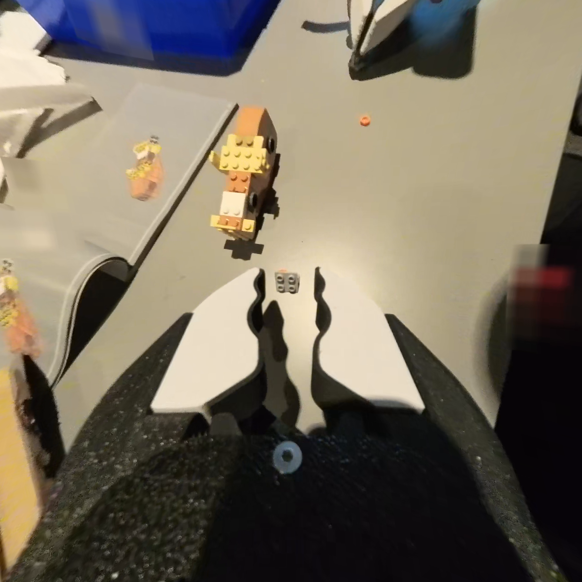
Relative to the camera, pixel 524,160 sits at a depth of 18 cm.
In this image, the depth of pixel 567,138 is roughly 18 cm.
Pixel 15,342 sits 18 cm from the camera.
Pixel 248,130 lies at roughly 17 cm from the camera.
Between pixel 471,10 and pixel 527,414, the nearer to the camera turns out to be pixel 527,414.
